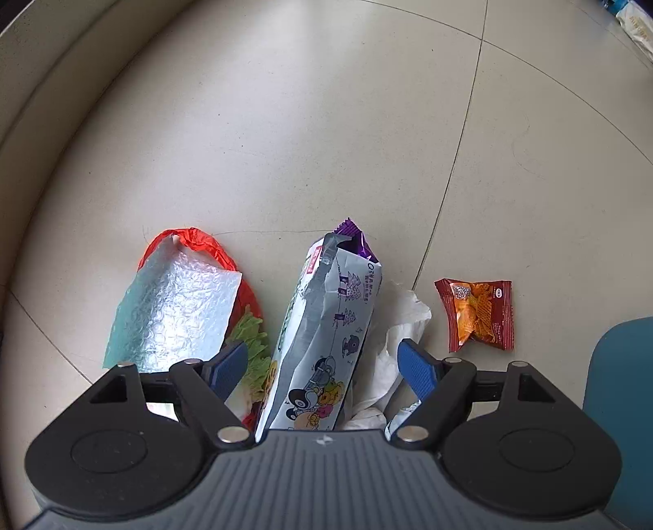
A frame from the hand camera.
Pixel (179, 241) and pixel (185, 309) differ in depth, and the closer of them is pixel (185, 309).
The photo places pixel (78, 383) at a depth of twenty-three centimetres.
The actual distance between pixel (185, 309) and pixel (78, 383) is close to eighteen centimetres.
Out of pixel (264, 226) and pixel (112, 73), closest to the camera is pixel (264, 226).
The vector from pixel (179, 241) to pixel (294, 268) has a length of ten centimetres.
